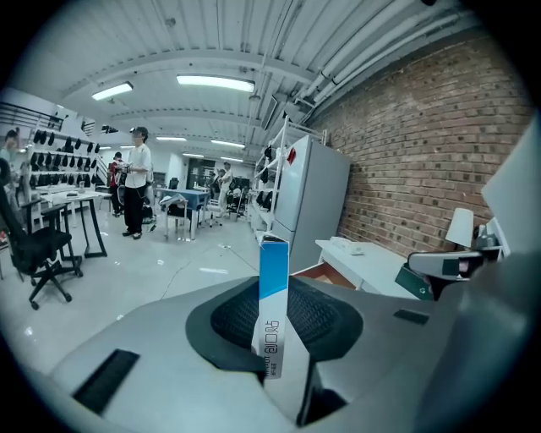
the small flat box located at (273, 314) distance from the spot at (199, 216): 11.0 ft
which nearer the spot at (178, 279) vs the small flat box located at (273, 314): the small flat box located at (273, 314)
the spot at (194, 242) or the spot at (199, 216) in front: the spot at (194, 242)
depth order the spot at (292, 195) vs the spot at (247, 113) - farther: the spot at (247, 113)
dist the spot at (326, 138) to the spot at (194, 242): 9.0 ft
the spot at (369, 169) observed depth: 3.3 ft
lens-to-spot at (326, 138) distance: 5.6 ft
